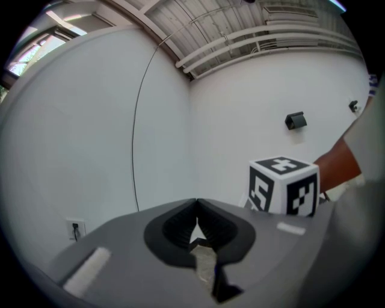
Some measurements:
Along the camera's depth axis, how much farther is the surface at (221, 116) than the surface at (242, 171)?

around 0.240 m

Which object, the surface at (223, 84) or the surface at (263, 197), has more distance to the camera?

the surface at (223, 84)

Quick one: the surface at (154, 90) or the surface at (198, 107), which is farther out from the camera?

the surface at (198, 107)

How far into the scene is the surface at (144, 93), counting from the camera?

around 0.617 m

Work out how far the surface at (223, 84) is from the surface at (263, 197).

around 1.548 m

